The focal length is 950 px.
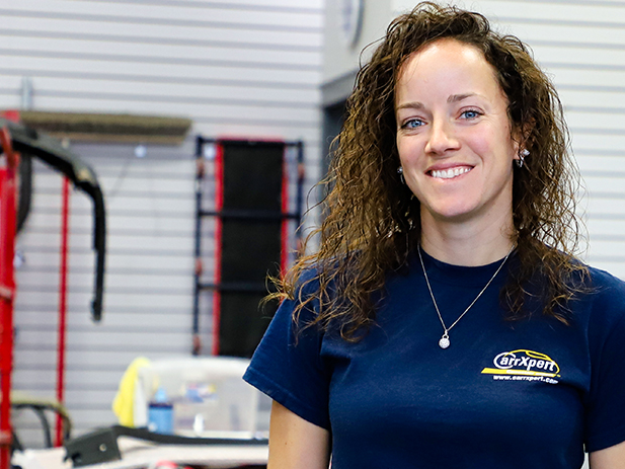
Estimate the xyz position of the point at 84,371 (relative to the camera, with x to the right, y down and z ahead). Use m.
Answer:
(-1.54, 0.93, 6.39)

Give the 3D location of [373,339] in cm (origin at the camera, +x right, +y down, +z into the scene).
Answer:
(9, 16, 143)

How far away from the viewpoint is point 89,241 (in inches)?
253

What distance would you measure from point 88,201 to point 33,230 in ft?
1.35

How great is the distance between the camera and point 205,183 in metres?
6.52

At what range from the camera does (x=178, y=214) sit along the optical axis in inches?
256

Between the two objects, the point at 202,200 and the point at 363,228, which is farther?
the point at 202,200

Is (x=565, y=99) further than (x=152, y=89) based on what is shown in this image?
No

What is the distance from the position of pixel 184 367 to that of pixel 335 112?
2617 mm

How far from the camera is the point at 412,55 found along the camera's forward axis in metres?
1.47

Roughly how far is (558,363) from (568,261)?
19cm

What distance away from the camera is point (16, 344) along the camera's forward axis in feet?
20.6

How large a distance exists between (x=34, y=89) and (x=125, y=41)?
696 mm

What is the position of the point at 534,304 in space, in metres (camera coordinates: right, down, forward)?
(0.33, 0.10, 1.41)

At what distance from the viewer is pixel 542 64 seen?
5236 mm

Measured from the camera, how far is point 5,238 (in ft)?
18.4

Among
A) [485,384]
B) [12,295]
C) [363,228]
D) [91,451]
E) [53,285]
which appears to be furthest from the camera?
[53,285]

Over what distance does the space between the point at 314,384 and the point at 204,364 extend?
10.2 feet

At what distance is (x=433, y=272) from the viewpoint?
1471 mm

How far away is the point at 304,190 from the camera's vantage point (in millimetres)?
6566

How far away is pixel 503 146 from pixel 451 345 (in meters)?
0.32

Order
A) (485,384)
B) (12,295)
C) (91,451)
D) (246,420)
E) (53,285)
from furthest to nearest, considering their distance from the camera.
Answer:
(53,285) → (12,295) → (246,420) → (91,451) → (485,384)

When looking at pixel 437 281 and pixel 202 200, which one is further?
pixel 202 200
